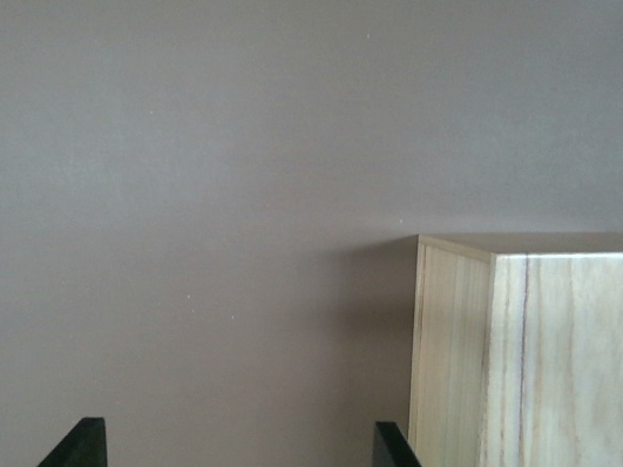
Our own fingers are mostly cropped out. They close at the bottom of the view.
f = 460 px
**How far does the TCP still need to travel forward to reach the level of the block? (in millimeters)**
246

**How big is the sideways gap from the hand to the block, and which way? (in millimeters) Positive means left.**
-246

